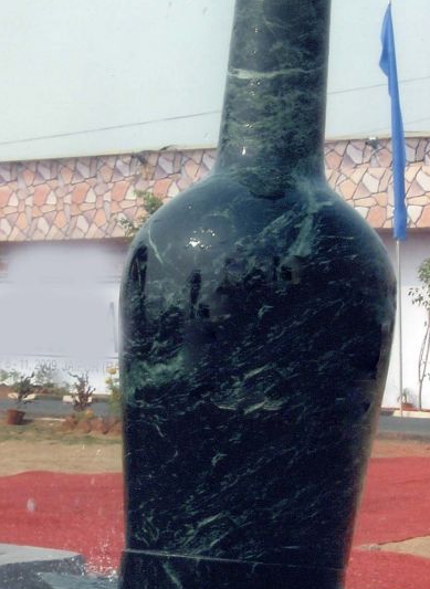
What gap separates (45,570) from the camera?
4.48 metres

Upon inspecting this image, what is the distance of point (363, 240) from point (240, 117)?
40 centimetres

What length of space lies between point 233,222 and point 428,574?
472 centimetres

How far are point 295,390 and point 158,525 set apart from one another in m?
0.44

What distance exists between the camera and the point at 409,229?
19075mm

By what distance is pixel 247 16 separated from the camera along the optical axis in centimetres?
281

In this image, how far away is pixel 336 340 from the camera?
263 cm

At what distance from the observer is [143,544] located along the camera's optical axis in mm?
2760

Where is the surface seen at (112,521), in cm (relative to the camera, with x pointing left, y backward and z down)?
(76, -910, 167)

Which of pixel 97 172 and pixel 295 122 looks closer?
pixel 295 122

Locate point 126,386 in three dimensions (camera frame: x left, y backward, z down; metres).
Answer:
(0.20, -2.79, 0.21)

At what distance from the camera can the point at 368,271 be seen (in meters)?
2.70

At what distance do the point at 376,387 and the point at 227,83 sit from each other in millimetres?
782

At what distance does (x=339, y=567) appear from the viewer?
8.94 ft

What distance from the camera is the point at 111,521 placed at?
9.07 metres

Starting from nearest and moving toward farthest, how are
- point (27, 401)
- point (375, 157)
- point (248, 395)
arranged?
point (248, 395)
point (375, 157)
point (27, 401)

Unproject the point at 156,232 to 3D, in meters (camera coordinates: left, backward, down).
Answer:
(0.13, -2.74, -0.14)

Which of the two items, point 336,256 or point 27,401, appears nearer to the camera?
point 336,256

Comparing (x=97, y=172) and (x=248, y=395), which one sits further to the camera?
(x=97, y=172)

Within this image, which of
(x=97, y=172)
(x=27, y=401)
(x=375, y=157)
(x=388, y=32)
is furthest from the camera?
(x=27, y=401)

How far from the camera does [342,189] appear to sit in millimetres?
12860

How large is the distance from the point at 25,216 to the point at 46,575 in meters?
12.2

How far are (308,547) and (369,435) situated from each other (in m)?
0.28
